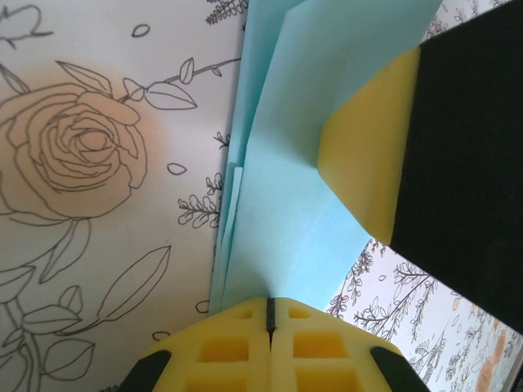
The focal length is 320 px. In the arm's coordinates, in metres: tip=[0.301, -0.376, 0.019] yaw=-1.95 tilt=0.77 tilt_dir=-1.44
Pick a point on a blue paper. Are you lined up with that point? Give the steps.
Blue paper: at (295, 241)
Where the gripper would land, going straight down: (262, 308)
Gap right in the picture ~ 0.012 m
Gap up in the picture ~ 0.020 m
Picture right, in the arm's axes = (cos(yaw), sin(yaw)) = (cos(-1.95), sin(-1.95)) = (-0.370, -0.929)
Picture up, in the arm's axes = (-sin(yaw), cos(yaw)) = (0.929, -0.370)
Move = gap right * picture right + gap up * picture up = 0.012 * (-0.370, -0.929) + 0.020 * (0.929, -0.370) = (0.014, -0.019) m
Goal = tip + move = (0.301, -0.376) + (0.014, -0.019) = (0.315, -0.395) m
Distance to move = sqrt(0.014**2 + (-0.019)**2) = 0.024 m
Lined up (within 0.02 m)? 0.024 >= 0.02, so no
